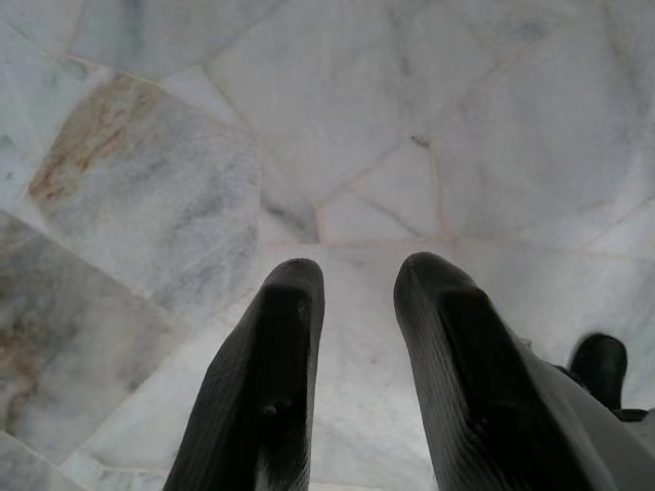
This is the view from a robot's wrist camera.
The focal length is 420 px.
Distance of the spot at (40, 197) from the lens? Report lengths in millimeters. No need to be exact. Roughly 686 mm
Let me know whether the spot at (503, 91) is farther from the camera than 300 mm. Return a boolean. True
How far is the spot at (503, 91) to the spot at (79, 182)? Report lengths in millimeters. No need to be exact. Roughly 696 mm
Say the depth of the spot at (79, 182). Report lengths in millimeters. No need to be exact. Roughly 682 mm
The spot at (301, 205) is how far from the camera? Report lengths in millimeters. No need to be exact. Roughly 645 mm
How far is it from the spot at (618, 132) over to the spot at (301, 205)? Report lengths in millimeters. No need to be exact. Roughly 493 mm
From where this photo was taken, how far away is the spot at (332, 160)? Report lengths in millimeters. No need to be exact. Roughly 645 mm
